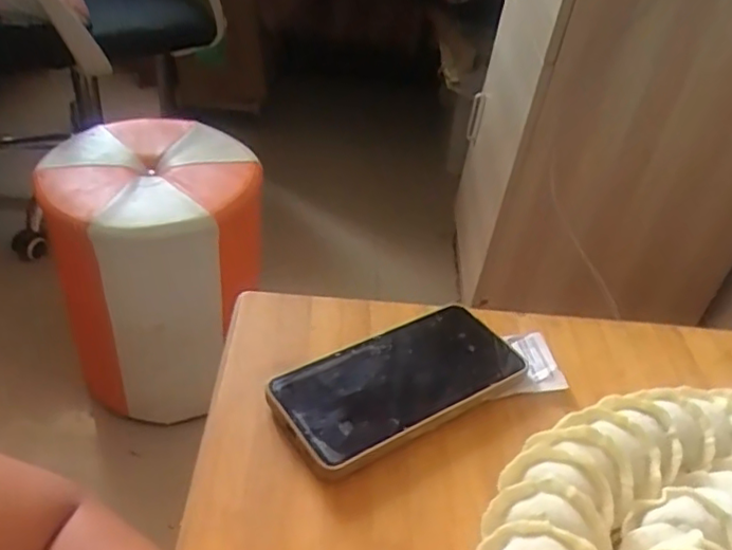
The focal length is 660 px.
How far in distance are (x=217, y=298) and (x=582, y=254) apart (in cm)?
59.4

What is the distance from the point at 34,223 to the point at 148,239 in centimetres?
74.2

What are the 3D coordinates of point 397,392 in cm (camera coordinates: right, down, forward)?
(1.9, 7.3, 40.8)

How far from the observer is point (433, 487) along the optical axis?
377 millimetres

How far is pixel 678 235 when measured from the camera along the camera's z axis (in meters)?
1.056

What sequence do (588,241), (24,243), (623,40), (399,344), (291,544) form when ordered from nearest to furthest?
1. (291,544)
2. (399,344)
3. (623,40)
4. (588,241)
5. (24,243)

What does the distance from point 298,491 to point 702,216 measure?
35.55 inches

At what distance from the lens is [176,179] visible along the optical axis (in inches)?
37.40

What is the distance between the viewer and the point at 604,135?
958 millimetres

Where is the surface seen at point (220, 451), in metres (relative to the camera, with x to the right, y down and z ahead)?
(-0.086, 0.104, 0.387)

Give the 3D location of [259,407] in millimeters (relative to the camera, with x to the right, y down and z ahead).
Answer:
(-66, 82, 407)

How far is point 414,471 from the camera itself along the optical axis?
38.1cm

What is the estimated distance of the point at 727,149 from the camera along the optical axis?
0.966m

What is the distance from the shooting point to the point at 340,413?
39.5 cm

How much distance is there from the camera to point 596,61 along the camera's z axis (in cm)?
88.4

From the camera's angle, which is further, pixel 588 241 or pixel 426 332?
pixel 588 241

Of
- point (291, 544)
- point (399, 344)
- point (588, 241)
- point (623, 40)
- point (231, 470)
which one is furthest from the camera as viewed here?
point (588, 241)

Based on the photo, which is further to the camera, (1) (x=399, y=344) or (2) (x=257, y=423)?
(1) (x=399, y=344)

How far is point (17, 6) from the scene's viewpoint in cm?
145.1

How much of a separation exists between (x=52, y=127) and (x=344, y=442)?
1.488m

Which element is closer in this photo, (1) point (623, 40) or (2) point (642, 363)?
(2) point (642, 363)

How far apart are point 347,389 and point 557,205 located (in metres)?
0.720

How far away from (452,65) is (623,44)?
65.4 cm
